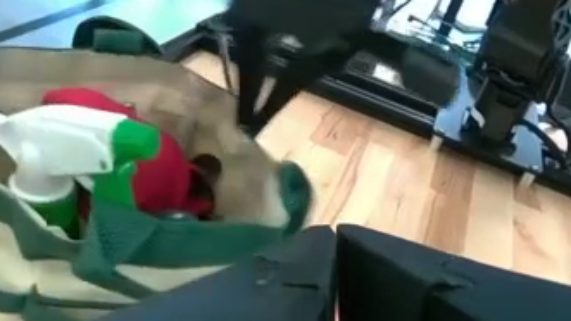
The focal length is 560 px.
Is the camera closer to point <389, 271> than to point <545, 47>?
Answer: yep
Is point <430, 239> more distant from the camera than 30 inches?
Answer: nope
Tell me how far into the scene point <433, 183> sits, measured from the camera. In inches, please.
Answer: 22.6 inches
